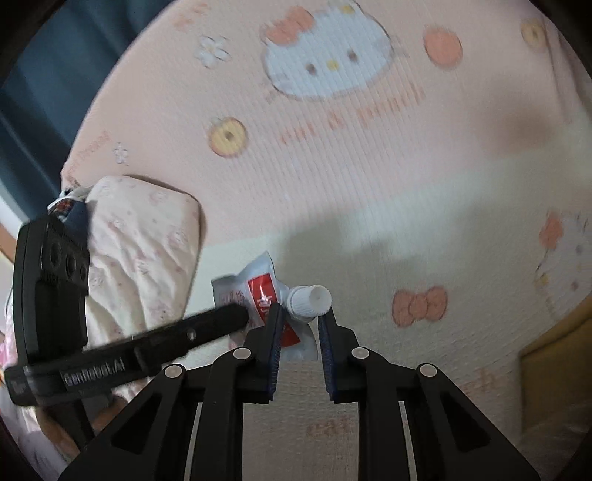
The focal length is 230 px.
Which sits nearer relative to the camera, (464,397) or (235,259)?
(464,397)

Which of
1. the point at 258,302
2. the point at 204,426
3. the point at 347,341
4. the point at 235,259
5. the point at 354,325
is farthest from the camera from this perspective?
the point at 235,259

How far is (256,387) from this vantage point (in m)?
0.063

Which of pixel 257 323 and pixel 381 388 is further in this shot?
pixel 257 323

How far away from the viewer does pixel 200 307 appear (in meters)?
0.308

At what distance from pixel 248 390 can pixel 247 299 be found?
0.091 meters

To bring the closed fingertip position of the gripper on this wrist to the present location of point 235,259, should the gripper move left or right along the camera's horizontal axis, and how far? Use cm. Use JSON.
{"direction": "left", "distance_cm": 8.7}

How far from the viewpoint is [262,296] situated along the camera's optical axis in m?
0.140

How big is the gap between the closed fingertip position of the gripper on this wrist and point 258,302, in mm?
29

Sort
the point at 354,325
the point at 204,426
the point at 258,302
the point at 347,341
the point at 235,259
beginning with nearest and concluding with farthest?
the point at 204,426, the point at 347,341, the point at 258,302, the point at 354,325, the point at 235,259

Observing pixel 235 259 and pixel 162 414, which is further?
pixel 235 259

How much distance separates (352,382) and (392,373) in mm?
13

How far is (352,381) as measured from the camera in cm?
6.5

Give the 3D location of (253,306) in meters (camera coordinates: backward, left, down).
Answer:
(-0.146, 0.028, 0.038)

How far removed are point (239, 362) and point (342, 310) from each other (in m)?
0.159

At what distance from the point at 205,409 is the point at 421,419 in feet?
0.209

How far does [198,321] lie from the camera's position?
0.443 feet

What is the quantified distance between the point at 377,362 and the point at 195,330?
0.114 metres

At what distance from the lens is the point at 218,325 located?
0.462 feet

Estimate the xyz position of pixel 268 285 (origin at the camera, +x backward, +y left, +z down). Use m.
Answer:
(-0.138, 0.017, 0.022)

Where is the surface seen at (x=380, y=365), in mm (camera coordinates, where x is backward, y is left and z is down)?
(-67, -29, 40)

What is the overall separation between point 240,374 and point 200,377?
0.58 inches

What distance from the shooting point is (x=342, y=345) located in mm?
83

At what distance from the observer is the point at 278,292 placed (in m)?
0.131

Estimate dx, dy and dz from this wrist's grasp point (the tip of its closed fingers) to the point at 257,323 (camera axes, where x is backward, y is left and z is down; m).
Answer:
(-0.016, 0.027, 0.013)

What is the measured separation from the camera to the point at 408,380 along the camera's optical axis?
2.43 inches

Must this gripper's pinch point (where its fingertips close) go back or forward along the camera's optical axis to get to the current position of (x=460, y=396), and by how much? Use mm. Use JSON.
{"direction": "back", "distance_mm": 83}
